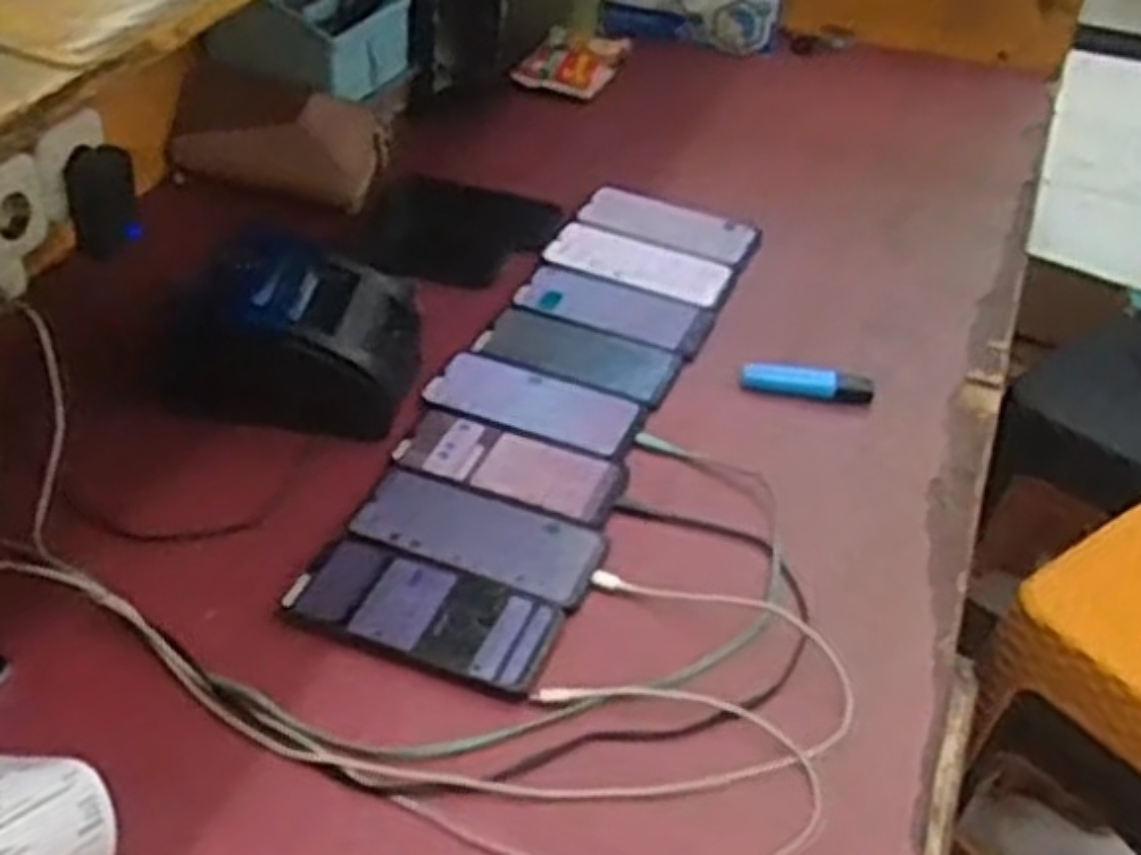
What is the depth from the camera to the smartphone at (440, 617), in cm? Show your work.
Opposite edges: (301, 574), (546, 657)
Actual size parallel to the image plane: about 16.4 cm
Apparent size = sqrt((546 - 301)^2 + (657 - 574)^2) = 259 px
Focal length: about 1330 px
Depth = focal length * actual size / apparent size = 1330 * 16.4 / 259 = 84.2 cm
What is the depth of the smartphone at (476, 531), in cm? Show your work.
Opposite edges: (369, 495), (593, 574)
Actual size parallel to the image plane: about 16.0 cm
Apparent size = sqrt((593 - 369)^2 + (574 - 495)^2) = 238 px
Depth = focal length * actual size / apparent size = 1330 * 16.0 / 238 = 89.4 cm
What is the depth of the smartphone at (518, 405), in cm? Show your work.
Opposite edges: (436, 375), (635, 436)
Actual size parallel to the image plane: about 16.1 cm
Apparent size = sqrt((635 - 436)^2 + (436 - 375)^2) = 208 px
Depth = focal length * actual size / apparent size = 1330 * 16.1 / 208 = 102.9 cm
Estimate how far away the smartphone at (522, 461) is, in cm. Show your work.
Opposite edges: (403, 437), (618, 499)
Actual size parallel to the image plane: about 16.2 cm
Apparent size = sqrt((618 - 403)^2 + (499 - 437)^2) = 224 px
Depth = focal length * actual size / apparent size = 1330 * 16.2 / 224 = 96.2 cm
